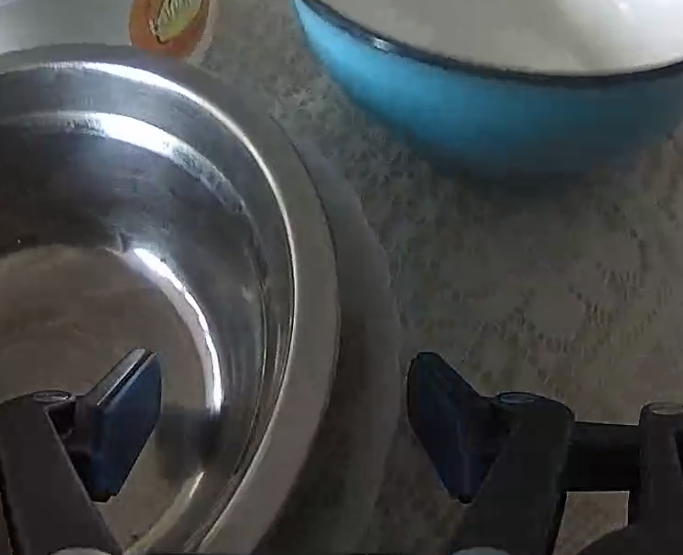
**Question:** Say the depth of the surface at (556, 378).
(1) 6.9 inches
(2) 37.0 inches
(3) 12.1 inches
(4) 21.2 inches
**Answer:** 1

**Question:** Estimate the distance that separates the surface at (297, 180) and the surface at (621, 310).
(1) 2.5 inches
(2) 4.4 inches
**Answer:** 2

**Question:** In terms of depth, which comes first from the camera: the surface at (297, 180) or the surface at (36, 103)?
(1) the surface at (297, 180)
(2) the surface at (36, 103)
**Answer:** 1

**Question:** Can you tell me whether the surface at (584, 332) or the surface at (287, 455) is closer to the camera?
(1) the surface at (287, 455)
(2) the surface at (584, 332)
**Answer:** 1

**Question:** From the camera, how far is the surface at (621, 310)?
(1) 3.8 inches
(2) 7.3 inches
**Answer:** 2

